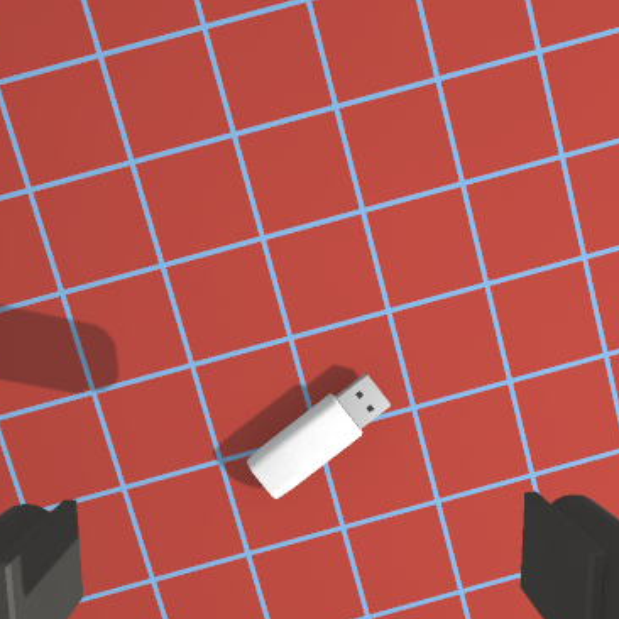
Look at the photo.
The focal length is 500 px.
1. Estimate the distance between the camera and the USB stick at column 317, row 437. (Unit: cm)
about 14.7 centimetres
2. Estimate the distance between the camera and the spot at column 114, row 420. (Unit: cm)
about 15.5 centimetres
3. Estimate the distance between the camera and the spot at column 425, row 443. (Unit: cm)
about 15.7 centimetres
